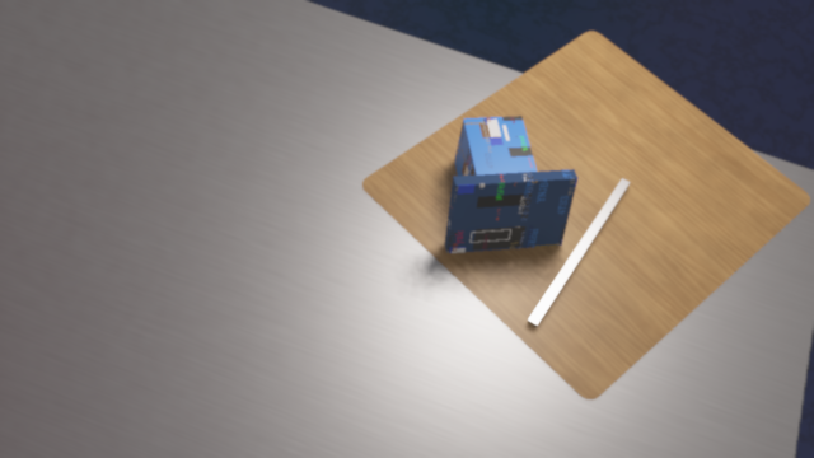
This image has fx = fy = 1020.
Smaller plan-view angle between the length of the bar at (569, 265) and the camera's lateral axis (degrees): 58°
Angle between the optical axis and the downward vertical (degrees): 35°
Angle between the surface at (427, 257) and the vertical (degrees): 89°
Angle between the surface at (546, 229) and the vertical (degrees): 12°
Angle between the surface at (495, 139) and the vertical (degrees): 90°
